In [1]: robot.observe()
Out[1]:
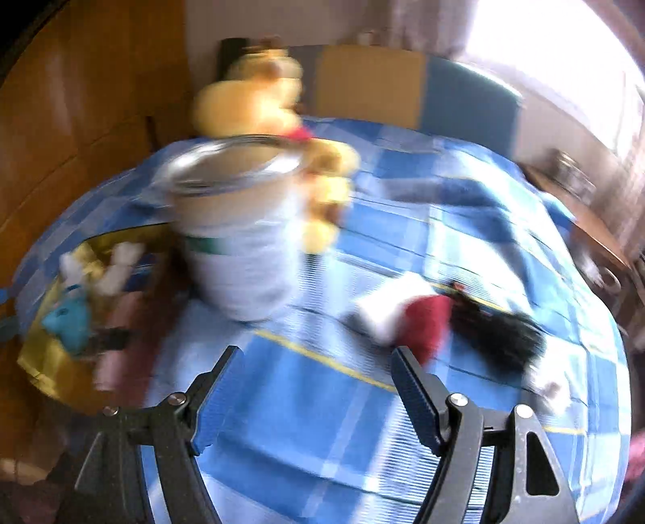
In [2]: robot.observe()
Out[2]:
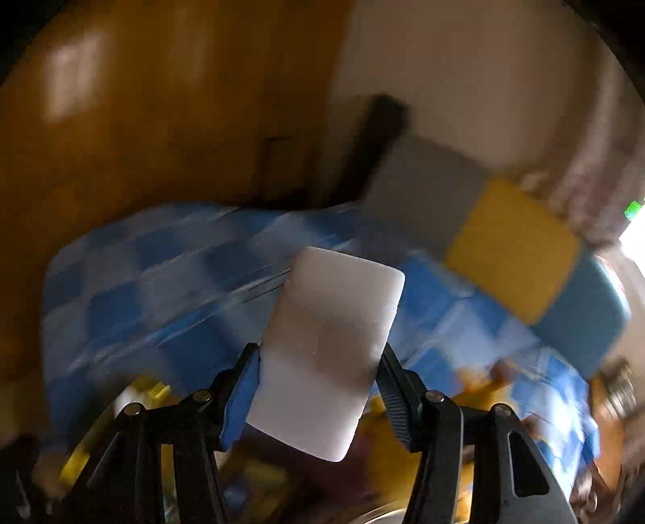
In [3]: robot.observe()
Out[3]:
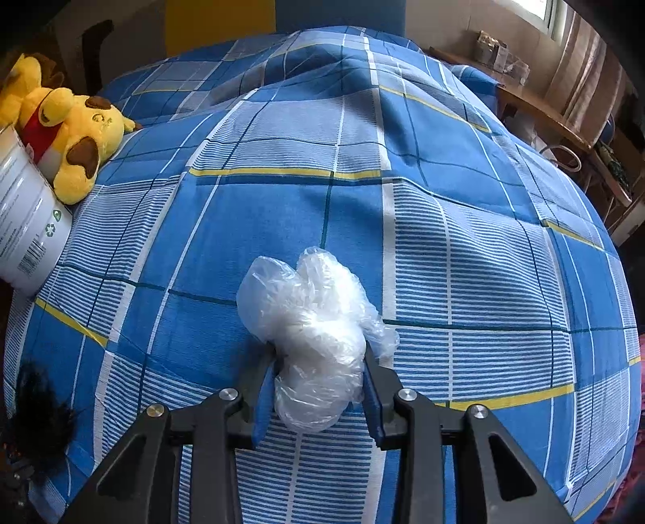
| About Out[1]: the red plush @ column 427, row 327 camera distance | 22 cm. |
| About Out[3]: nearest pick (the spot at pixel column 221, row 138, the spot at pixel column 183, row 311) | The spot at pixel column 183, row 311. |
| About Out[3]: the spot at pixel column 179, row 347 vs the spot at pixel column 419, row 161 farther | The spot at pixel column 419, row 161. |
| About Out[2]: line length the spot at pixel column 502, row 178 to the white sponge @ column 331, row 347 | 82 cm. |
